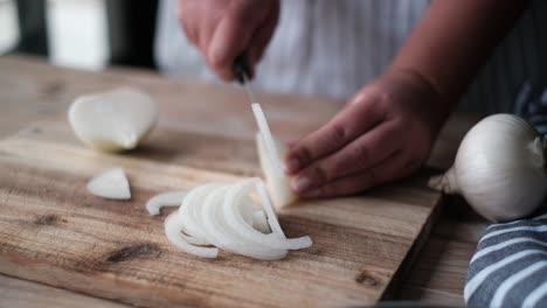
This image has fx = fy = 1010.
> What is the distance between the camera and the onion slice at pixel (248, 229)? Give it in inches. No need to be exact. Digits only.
30
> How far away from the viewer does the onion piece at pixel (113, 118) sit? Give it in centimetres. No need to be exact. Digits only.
91
